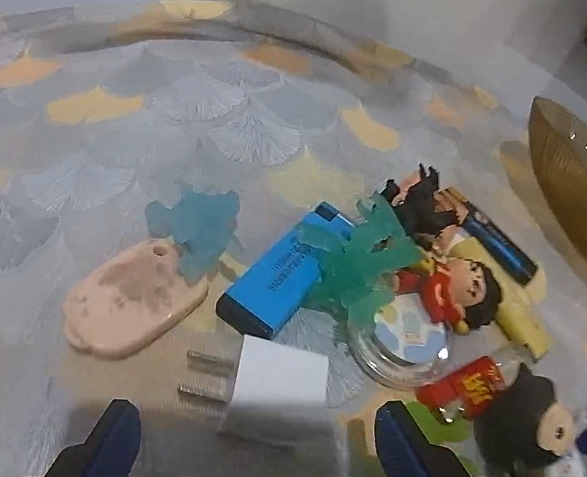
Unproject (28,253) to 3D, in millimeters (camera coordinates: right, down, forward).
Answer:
(-105, 3, 139)

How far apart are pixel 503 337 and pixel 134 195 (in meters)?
0.197

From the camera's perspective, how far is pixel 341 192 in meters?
0.225

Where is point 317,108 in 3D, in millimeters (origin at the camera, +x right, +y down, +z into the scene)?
(17, -87, 263)

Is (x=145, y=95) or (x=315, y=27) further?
(x=315, y=27)

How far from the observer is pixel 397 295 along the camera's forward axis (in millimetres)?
162

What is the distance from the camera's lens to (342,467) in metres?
0.122

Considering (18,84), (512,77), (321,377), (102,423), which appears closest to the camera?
(102,423)

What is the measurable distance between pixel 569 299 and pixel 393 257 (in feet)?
0.603

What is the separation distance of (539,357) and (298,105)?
205 millimetres

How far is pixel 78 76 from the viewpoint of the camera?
0.233 metres

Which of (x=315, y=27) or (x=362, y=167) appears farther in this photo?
(x=315, y=27)

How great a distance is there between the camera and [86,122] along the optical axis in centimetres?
20.3

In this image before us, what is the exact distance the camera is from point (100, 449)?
77 millimetres

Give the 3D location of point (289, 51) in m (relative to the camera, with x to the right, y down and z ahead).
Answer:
(0.000, -0.148, 0.301)

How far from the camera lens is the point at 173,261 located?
146mm

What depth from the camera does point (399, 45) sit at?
16.31 inches

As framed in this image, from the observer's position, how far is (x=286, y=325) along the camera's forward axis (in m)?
0.156

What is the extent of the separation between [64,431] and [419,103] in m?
0.377

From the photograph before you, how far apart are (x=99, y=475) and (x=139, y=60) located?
0.834ft

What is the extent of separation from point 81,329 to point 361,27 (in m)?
0.399

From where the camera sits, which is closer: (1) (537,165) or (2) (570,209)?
(2) (570,209)

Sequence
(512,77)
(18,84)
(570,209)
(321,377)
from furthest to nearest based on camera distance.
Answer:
1. (512,77)
2. (570,209)
3. (18,84)
4. (321,377)
